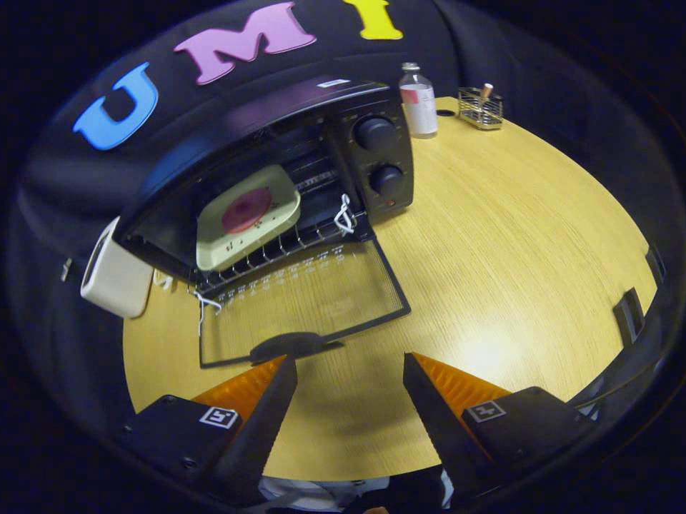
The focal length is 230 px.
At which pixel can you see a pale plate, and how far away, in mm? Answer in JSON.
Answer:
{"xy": [248, 215], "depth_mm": 273}

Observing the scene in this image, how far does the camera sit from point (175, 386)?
24.4cm

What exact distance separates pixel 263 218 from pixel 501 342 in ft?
0.995

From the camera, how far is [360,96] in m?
0.130

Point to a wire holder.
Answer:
(480, 108)

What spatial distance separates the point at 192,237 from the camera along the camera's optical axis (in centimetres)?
30.2

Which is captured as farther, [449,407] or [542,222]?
[542,222]

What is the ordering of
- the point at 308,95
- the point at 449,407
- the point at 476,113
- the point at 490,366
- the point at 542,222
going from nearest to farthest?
the point at 449,407 → the point at 308,95 → the point at 490,366 → the point at 542,222 → the point at 476,113

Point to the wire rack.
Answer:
[282,247]

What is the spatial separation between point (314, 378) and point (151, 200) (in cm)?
25.4

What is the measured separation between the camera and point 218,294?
0.304 metres

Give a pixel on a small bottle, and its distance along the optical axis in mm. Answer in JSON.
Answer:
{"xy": [419, 100], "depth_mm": 304}

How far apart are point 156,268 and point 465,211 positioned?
0.412 meters

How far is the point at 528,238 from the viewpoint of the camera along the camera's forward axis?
22.6cm

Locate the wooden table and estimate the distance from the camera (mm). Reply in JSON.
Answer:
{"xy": [509, 235], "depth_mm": 237}

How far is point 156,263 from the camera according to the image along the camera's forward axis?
22.7 cm

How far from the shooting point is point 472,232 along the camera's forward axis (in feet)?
0.841

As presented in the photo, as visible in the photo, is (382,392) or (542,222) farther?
(542,222)

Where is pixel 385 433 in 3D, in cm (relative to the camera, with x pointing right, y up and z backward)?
(4.1, -19.8, -16.2)

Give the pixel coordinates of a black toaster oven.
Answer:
(282, 136)

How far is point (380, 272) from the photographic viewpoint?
0.262 metres

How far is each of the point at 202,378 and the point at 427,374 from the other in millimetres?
306

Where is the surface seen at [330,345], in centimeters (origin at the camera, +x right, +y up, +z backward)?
(-1.3, -10.7, -23.2)
